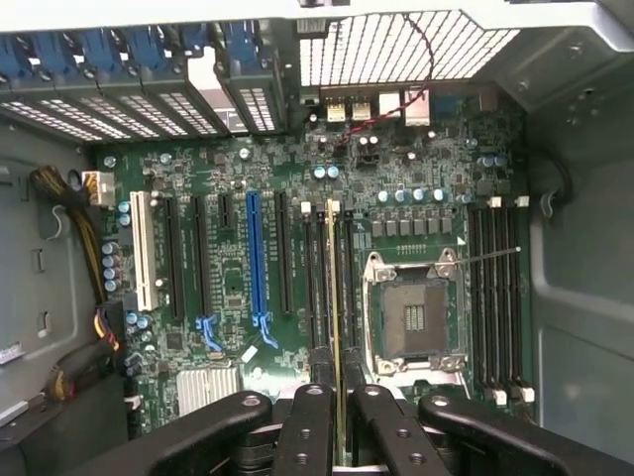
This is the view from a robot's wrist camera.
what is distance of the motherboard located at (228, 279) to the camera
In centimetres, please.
29.4
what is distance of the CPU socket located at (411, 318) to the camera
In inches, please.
11.7
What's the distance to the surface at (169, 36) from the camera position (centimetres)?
17.5
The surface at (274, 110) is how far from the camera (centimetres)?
23.5
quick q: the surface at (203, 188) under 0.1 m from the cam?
No.
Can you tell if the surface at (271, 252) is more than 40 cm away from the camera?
No.
